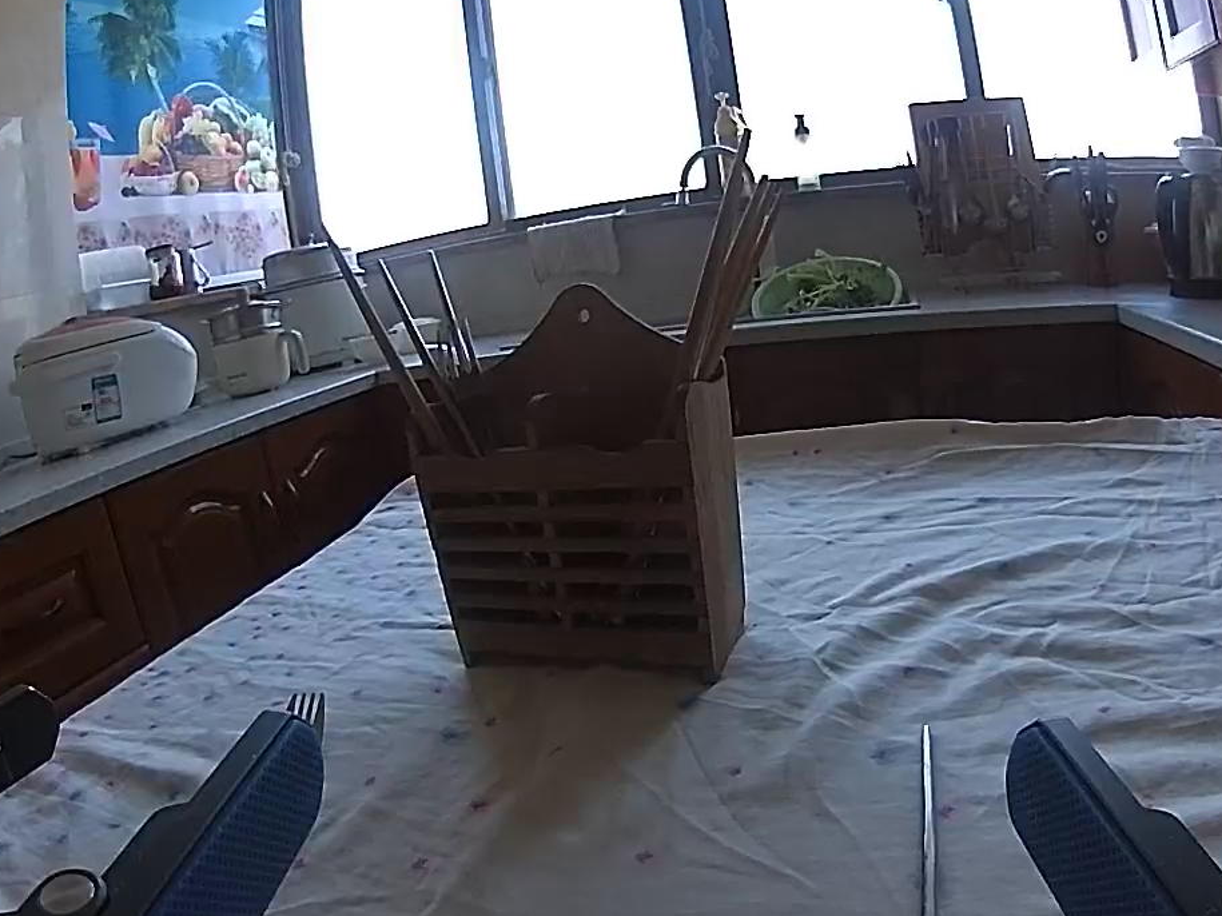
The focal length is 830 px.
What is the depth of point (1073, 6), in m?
1.65
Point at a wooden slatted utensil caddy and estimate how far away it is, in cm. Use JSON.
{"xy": [578, 542], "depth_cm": 38.0}
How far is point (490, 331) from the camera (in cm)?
211.2
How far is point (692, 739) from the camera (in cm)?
33.3
